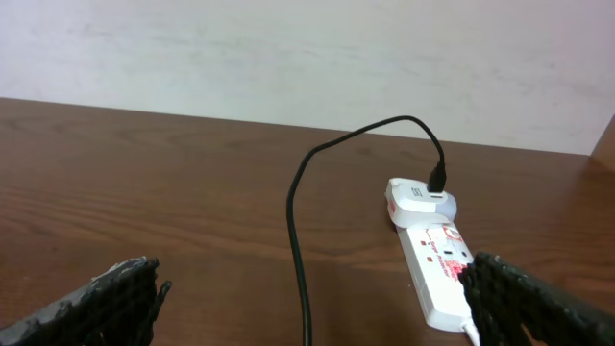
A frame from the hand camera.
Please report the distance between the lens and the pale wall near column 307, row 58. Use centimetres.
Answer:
approx. 56.4 cm
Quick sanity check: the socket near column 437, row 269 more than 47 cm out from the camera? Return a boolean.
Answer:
false
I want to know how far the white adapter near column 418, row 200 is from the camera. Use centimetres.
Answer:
approx. 34.0 cm
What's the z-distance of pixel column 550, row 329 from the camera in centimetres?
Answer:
approx. 6.3 cm
